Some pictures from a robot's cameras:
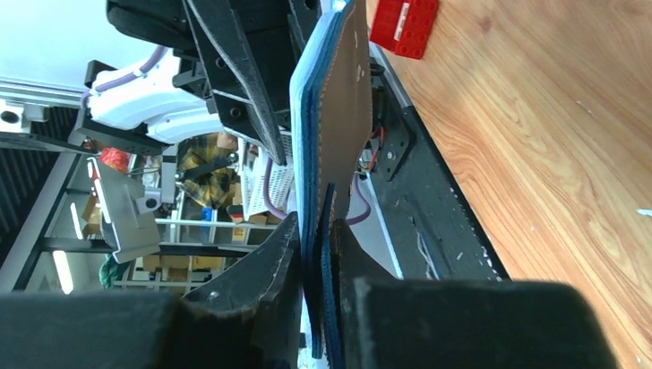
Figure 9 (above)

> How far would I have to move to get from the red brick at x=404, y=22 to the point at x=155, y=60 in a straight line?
Roughly 269 mm.
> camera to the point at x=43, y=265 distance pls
Its depth is about 4163 mm.
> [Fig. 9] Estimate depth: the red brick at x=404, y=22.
It's roughly 402 mm from the lens.
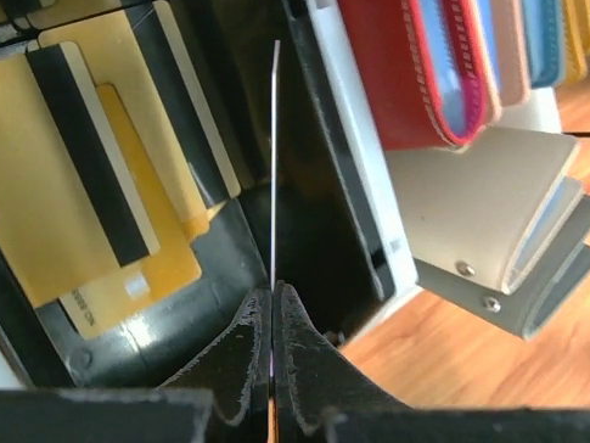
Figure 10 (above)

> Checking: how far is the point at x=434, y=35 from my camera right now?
Approximately 163 mm.
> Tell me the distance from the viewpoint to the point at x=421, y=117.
About 169 mm from the camera.
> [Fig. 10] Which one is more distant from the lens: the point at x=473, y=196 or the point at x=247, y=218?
The point at x=247, y=218.
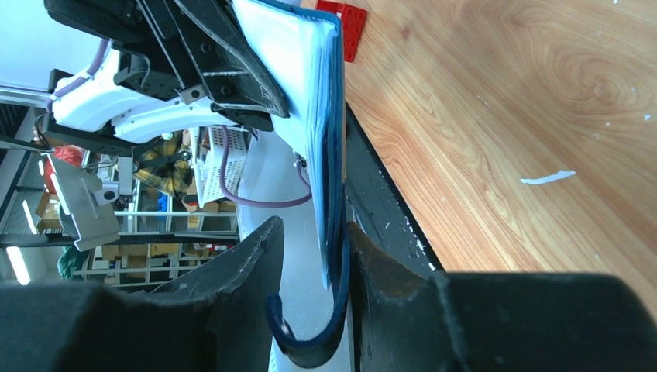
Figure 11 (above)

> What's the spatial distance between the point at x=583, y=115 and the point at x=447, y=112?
Estimated: 106 mm.
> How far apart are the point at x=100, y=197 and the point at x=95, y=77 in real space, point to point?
approx 540 mm
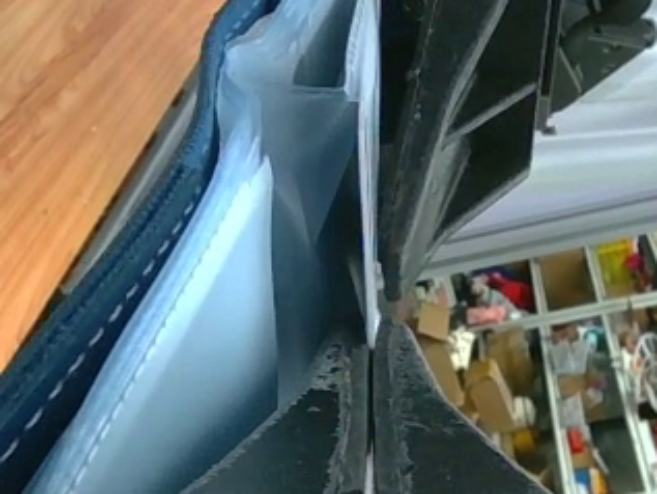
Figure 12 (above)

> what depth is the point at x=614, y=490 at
The depth is 4506 mm.
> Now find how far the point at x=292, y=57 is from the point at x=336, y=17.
~14 mm
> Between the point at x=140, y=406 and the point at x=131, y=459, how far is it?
The distance is about 6 mm.
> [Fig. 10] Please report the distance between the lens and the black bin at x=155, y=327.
It's roughly 225 mm from the lens.
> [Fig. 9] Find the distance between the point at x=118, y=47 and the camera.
Around 702 mm.
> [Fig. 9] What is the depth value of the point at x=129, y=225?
That's 779 mm.
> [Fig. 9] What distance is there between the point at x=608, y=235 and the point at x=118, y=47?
roughly 781 mm
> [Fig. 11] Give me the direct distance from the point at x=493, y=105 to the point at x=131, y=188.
~866 mm
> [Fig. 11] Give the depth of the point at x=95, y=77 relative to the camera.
Its depth is about 380 mm.
